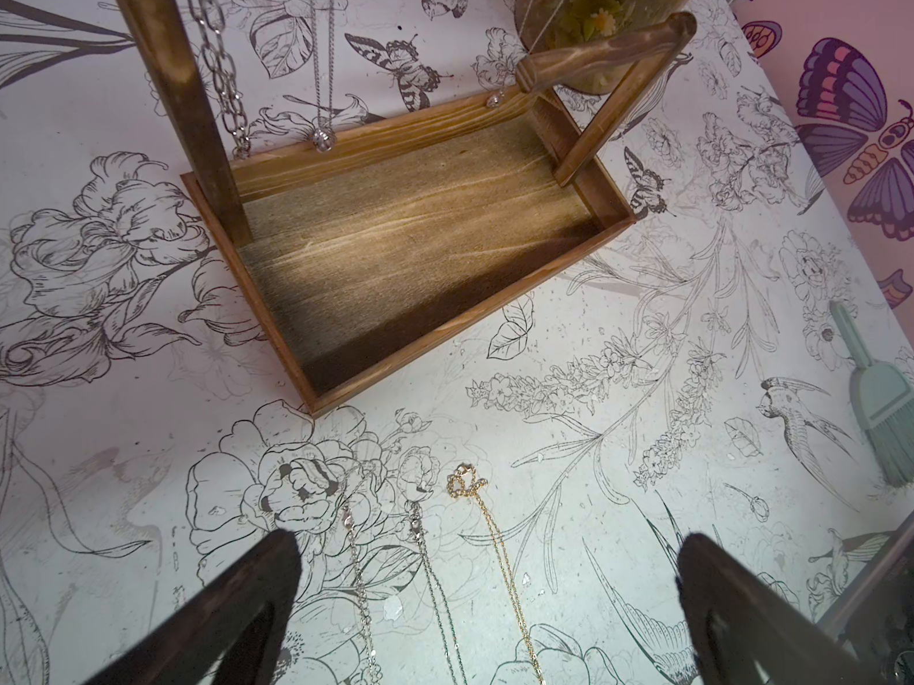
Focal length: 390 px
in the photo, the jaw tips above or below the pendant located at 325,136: below
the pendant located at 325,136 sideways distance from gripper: left by 10.6 cm
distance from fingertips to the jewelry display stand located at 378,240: 24.1 cm
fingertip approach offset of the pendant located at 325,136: 21.5 cm
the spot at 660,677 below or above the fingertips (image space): below
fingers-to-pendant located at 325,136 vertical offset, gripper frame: up by 8.1 cm
